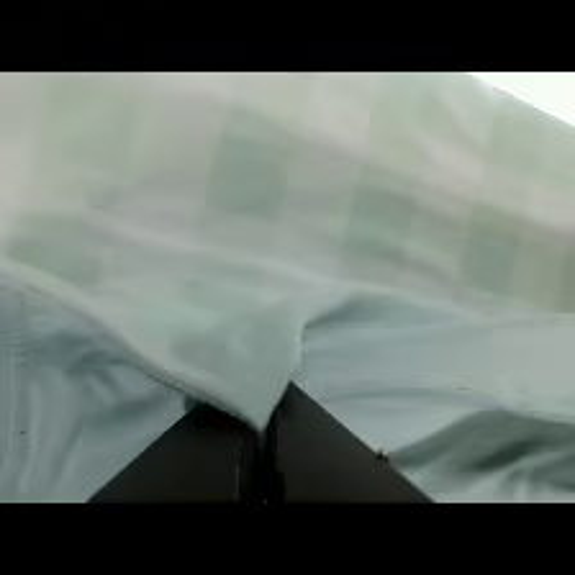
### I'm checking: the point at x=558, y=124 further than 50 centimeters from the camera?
No.

